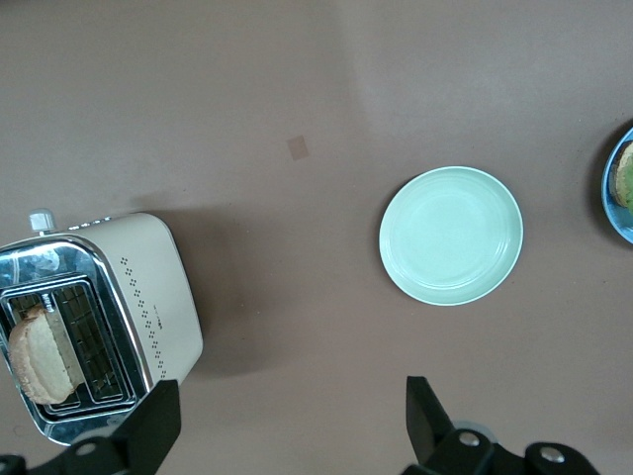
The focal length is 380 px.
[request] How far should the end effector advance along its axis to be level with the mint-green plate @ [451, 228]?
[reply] 0.391 m.
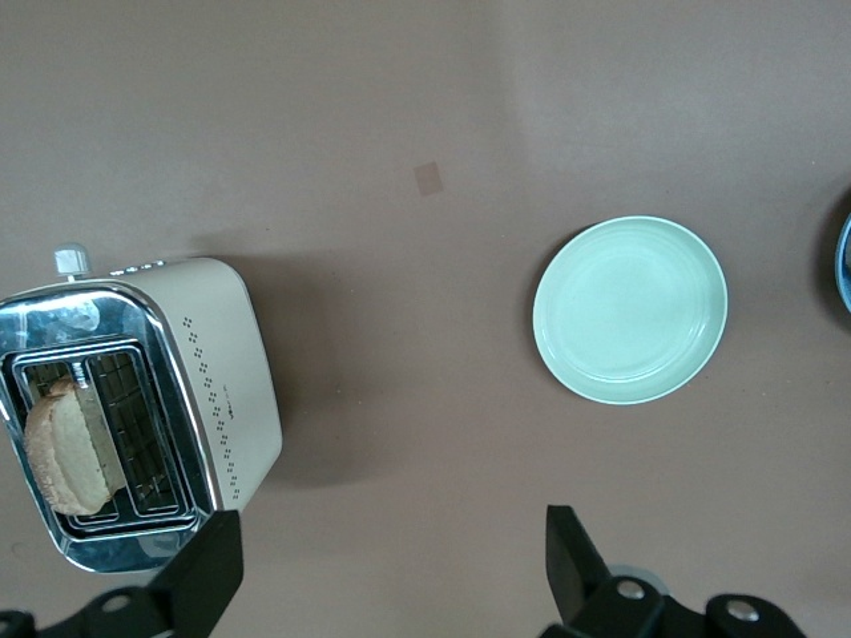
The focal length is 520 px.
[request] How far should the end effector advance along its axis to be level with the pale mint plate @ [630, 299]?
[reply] 0.385 m.
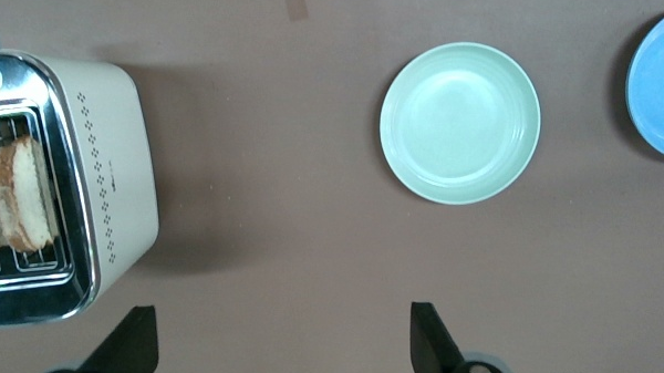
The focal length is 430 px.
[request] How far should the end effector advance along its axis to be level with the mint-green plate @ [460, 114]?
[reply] 0.386 m.
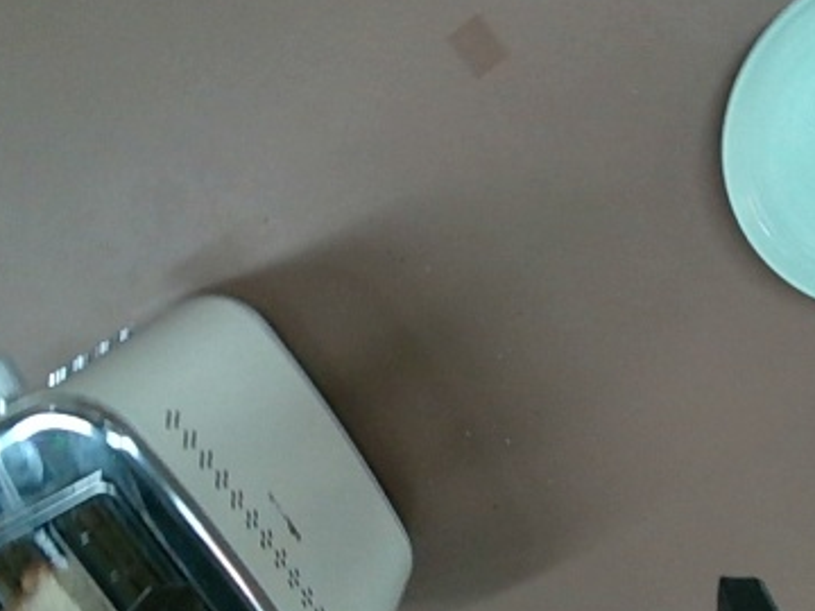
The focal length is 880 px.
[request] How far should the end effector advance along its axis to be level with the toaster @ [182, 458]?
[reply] 0.265 m.
